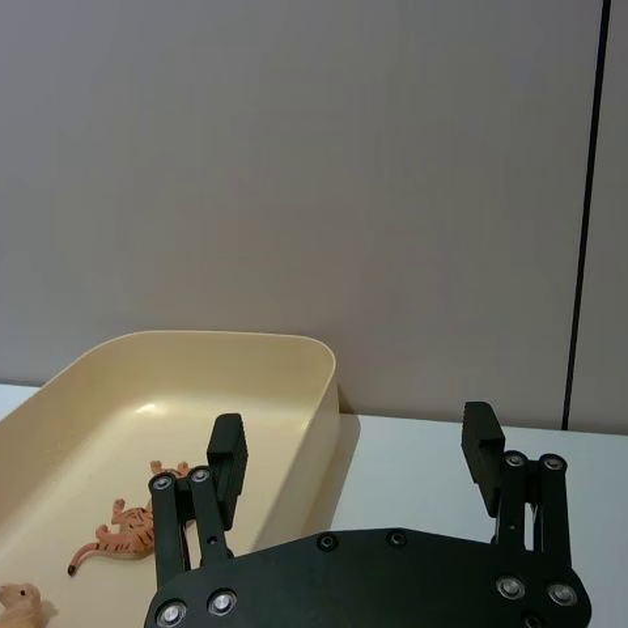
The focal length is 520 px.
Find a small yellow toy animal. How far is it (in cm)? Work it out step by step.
Location: (21, 598)
Edges: (3, 605), (41, 605)
Apparent span = 41 - 3 = 38 px
True span ≈ 2.5 cm
Depth = focal length * true span / apparent span = 520 * 2.5 / 38 = 34.2 cm
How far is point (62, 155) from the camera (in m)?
0.409
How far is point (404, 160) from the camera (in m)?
0.354
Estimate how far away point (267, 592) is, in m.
0.105
